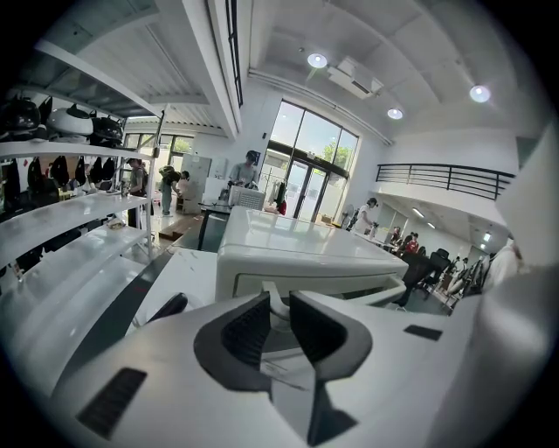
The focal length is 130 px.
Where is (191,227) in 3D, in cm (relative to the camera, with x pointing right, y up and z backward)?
(-198.7, -2.6, -268.0)

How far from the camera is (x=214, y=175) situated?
147.78 inches

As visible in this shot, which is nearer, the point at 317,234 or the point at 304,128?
the point at 317,234

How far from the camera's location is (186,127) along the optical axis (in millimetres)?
3239

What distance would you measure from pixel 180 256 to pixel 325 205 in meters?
5.402

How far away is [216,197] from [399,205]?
767.2 cm

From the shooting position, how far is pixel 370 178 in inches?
189.57

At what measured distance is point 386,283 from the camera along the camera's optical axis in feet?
0.672

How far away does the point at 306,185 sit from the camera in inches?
194.14

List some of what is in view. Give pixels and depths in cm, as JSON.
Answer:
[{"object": "door", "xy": [332, 282], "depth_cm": 16.7}]

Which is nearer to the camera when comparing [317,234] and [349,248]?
[349,248]

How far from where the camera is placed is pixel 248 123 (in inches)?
143.92

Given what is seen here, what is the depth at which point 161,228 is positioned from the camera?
2.275 metres

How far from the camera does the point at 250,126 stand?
12.115 feet

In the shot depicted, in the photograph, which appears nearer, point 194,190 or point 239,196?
point 239,196

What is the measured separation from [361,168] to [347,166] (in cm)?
59.4

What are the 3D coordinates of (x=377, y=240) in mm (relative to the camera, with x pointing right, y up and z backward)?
(2153, -310, -2447)

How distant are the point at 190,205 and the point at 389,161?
25.437 feet
